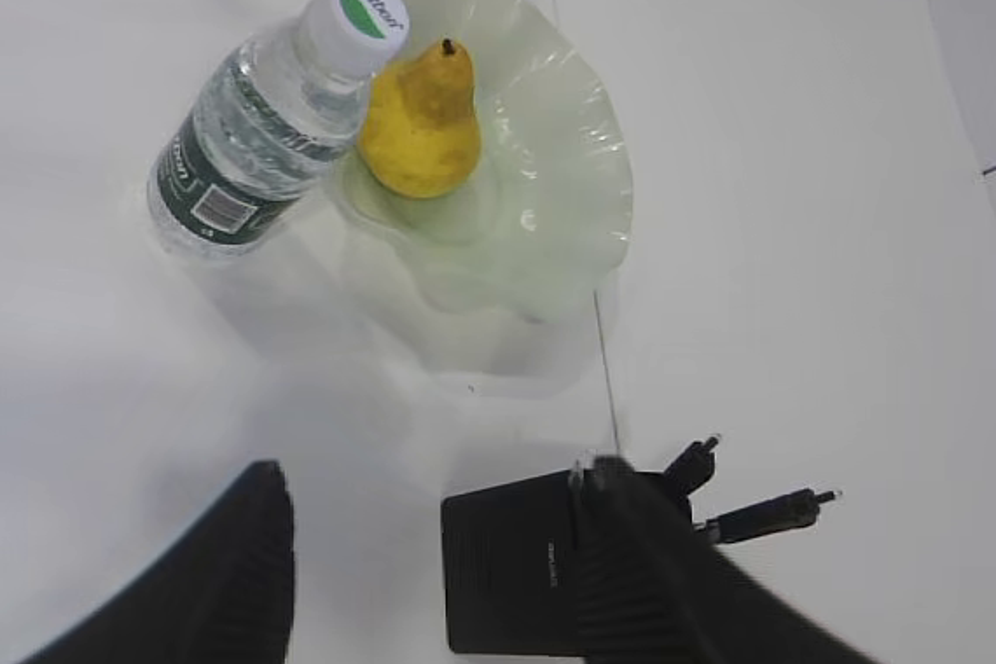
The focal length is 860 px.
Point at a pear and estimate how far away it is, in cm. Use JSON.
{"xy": [420, 137], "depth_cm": 45.0}
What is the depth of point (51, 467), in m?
0.357
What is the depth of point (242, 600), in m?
0.089
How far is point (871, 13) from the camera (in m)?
0.933
